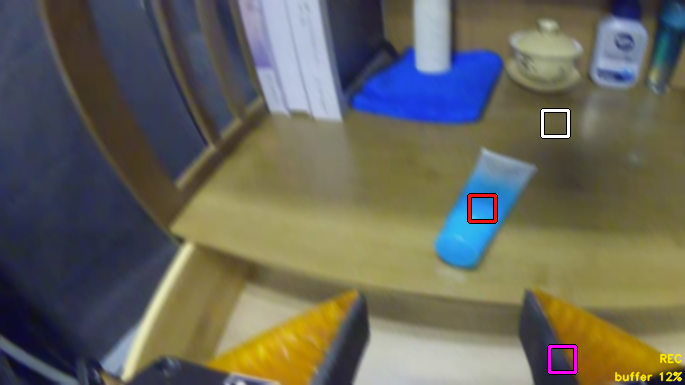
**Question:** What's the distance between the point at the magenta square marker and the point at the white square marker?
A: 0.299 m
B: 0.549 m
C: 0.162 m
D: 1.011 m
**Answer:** A: 0.299 m

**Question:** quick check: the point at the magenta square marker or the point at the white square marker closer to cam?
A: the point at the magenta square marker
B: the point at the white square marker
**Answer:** A: the point at the magenta square marker

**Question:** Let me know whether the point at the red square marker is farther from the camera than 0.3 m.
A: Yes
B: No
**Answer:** B: No

